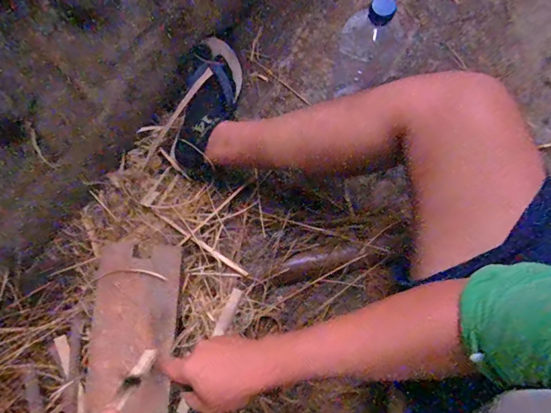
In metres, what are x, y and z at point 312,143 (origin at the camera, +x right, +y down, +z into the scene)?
(0.070, -0.120, 0.718)

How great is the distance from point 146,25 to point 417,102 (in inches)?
18.35

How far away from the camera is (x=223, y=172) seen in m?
0.734

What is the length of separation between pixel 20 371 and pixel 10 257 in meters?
0.195

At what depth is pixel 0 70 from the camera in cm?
58.6

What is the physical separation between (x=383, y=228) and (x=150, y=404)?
0.497 metres

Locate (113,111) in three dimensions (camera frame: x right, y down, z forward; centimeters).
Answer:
(-30.4, -17.8, 70.7)

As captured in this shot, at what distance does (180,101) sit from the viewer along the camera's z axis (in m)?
0.738

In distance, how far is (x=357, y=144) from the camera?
0.689 metres

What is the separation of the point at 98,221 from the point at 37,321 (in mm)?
203

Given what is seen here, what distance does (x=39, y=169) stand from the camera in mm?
675

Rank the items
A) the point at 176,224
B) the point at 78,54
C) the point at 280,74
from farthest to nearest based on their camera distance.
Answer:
1. the point at 280,74
2. the point at 176,224
3. the point at 78,54

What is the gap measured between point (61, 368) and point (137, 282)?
21.1 centimetres

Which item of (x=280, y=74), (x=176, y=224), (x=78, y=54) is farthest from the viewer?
(x=280, y=74)

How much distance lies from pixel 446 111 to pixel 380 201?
19.8 cm

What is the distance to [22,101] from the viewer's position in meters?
0.625

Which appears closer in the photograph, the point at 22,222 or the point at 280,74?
the point at 22,222

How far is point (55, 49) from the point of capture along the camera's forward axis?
608 mm

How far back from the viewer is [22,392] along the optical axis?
620 mm

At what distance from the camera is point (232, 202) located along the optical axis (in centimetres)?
73.9

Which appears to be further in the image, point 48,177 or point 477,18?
point 477,18

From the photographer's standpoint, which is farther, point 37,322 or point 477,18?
point 477,18

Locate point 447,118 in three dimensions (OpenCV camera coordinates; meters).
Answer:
(0.266, -0.136, 0.583)
